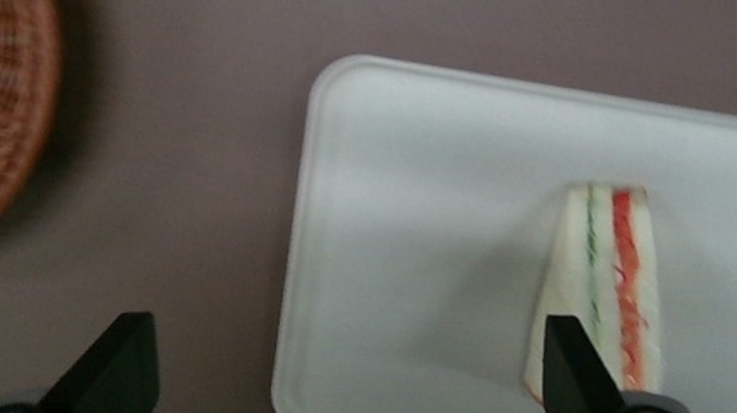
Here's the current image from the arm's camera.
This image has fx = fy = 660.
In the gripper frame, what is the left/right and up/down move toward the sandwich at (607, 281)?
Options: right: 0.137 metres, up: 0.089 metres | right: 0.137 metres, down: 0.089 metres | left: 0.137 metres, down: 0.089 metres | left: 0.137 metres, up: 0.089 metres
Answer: right: 0.137 metres, down: 0.089 metres
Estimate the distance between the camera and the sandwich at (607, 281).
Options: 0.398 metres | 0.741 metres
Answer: 0.398 metres
